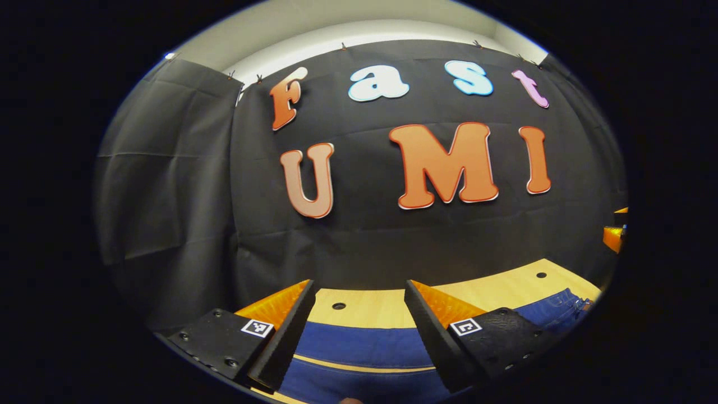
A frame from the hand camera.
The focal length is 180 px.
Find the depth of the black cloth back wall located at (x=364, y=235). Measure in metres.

Maybe 0.745 metres.

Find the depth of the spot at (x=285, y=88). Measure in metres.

Maybe 0.726 metres.

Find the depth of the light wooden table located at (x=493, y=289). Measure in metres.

Maybe 0.538 metres.

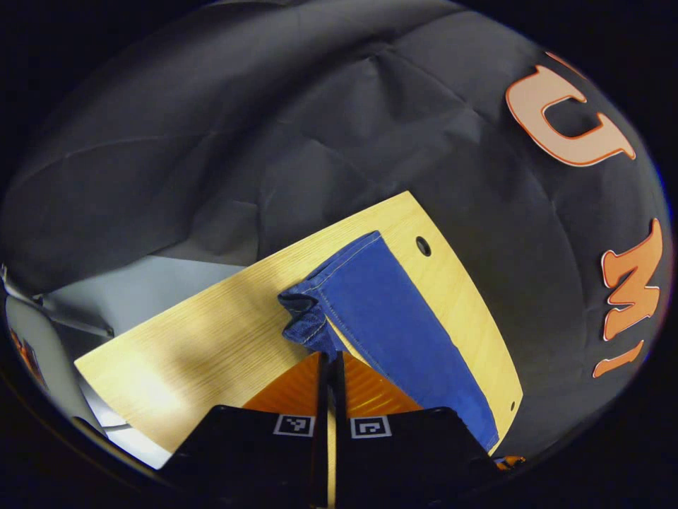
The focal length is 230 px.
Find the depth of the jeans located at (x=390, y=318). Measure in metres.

Maybe 0.370 metres.

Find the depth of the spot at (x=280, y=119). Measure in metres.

Maybe 0.542 metres.

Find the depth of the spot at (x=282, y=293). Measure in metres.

Maybe 0.280 metres.

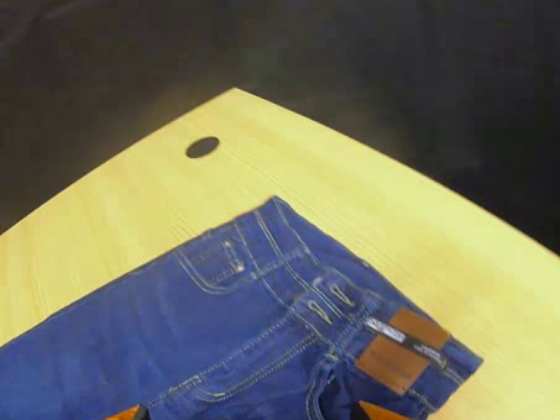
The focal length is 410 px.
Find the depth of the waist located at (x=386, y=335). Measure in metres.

Maybe 0.245 metres.

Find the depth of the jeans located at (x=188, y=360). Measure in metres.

Maybe 0.289 metres.

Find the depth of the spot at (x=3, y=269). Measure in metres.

Maybe 0.448 metres.

